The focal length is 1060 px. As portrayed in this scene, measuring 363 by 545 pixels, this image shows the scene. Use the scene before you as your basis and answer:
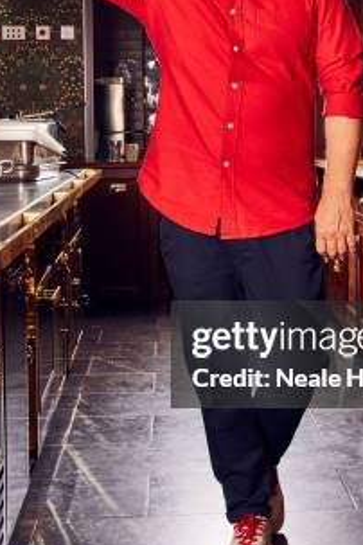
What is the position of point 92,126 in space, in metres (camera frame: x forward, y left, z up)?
(7.67, 0.65, 1.05)

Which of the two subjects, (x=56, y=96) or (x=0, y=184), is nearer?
(x=0, y=184)

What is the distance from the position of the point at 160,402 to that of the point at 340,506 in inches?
57.7

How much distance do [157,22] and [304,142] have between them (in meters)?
0.46

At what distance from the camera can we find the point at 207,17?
248 cm

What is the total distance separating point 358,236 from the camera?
5.01 m

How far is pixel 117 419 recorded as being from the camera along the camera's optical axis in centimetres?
423

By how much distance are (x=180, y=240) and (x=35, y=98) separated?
5.01 m

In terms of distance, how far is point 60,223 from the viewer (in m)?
4.14

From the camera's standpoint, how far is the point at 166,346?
18.9 feet

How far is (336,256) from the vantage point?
100 inches

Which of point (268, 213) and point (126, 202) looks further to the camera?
point (126, 202)

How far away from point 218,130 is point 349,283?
10.0 ft

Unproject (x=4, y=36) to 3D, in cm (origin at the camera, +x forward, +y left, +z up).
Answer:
(727, 122, 162)

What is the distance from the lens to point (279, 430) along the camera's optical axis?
8.90ft

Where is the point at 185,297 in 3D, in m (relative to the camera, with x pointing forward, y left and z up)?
(2.61, -0.01, -0.06)

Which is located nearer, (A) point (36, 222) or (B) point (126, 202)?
(A) point (36, 222)

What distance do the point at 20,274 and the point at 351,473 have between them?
1301 millimetres

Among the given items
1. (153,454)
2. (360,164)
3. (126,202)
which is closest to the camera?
(153,454)

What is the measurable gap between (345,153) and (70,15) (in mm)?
5128

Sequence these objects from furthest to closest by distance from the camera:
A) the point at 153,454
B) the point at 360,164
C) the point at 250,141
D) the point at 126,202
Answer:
the point at 126,202 > the point at 360,164 > the point at 153,454 > the point at 250,141

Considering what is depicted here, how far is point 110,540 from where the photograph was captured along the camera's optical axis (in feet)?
9.71

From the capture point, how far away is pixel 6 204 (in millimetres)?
3023
